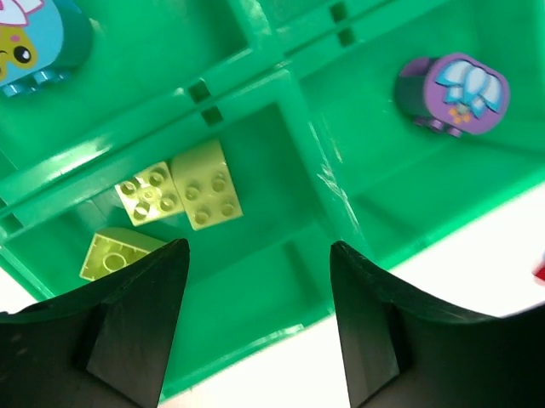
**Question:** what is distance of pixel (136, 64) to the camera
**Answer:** 182 millimeters or so.

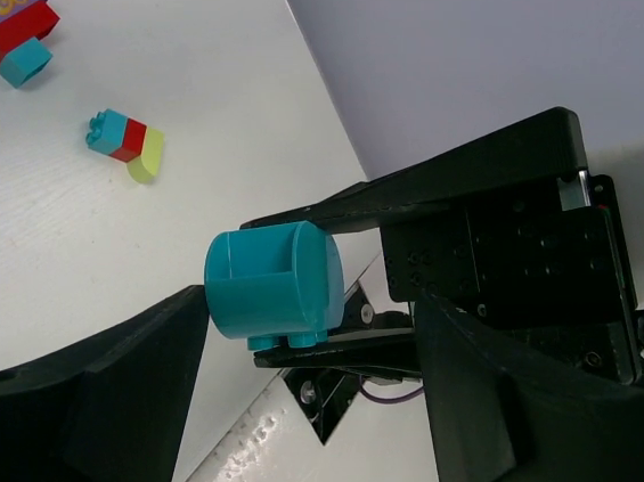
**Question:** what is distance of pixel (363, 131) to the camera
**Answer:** 759 millimeters or so.

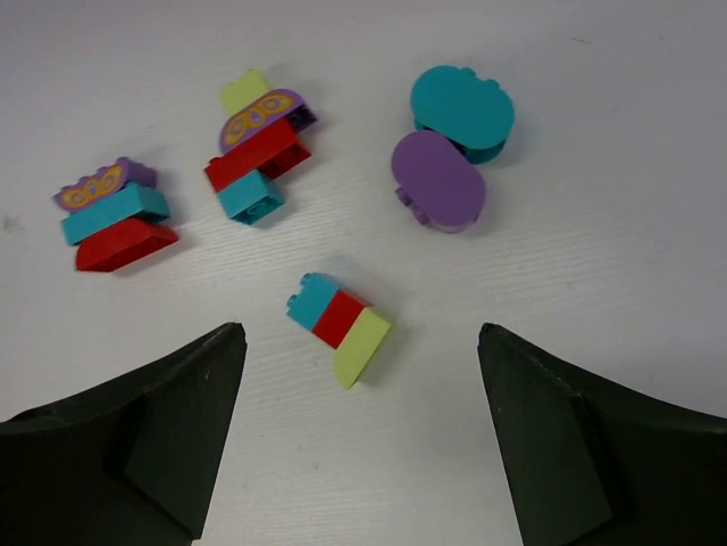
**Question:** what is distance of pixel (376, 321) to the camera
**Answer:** 260 millimeters or so.

